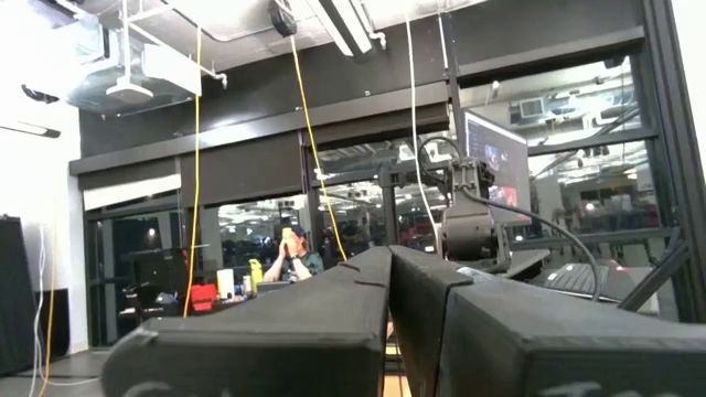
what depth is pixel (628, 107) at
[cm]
approximately 247 cm

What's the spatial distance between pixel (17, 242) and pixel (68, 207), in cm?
approximately 43 cm

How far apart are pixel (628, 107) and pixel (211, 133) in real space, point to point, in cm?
approximately 307 cm

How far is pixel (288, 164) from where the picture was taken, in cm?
approximately 271 cm

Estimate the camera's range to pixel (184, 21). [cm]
approximately 231 cm

